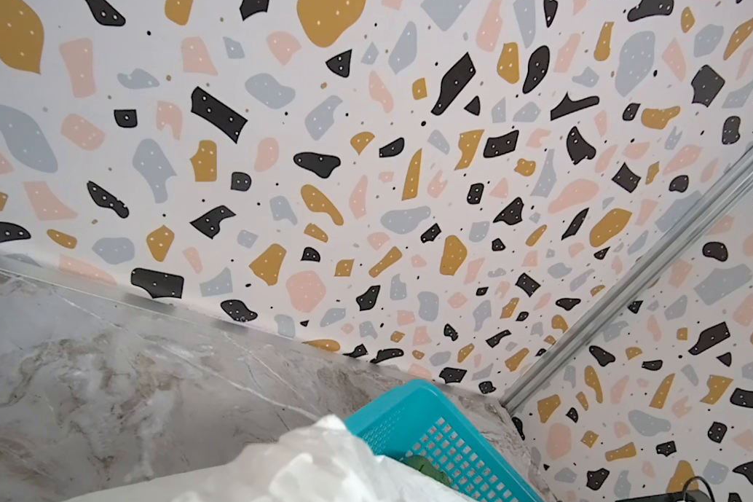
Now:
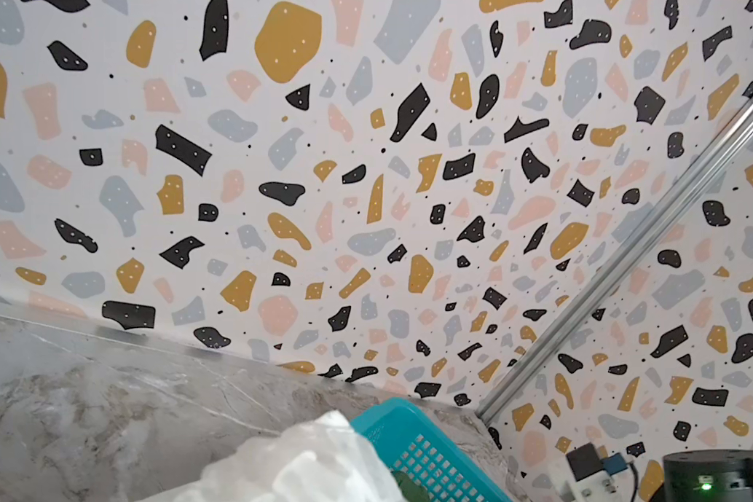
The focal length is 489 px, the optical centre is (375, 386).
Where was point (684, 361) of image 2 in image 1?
[724, 359]
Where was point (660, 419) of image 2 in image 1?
[695, 418]
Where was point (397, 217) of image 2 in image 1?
[434, 195]
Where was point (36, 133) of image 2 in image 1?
[71, 91]
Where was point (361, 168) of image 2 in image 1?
[399, 141]
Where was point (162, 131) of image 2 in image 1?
[198, 94]
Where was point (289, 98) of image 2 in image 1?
[329, 64]
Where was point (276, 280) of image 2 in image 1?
[306, 254]
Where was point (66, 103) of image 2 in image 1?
[102, 60]
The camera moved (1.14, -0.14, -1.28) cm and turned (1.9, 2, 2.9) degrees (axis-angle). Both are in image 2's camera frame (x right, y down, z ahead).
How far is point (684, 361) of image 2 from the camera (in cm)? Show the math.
Same point in image 1: (724, 359)
Lens distortion: small
Corrected for the turn = (724, 359) rotated by (-1.9, -2, -2.9) degrees = (697, 359)
Shift in x = 697 - 684 = 13 px
Pixels from centre = 697 - 375 = 322 px
Depth = (focal length × move right - pixels from centre × move ahead) / shift = (489 × 1.14 - 322 × (-1.28)) / 13 = (557.46 - (-412.16)) / 13 = 969.62 / 13 = 74.6 cm
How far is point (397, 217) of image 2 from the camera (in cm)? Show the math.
Same point in image 1: (434, 195)
Lens distortion: small, but non-square pixels can throw off triangulation
Depth ≈ 61.9 cm
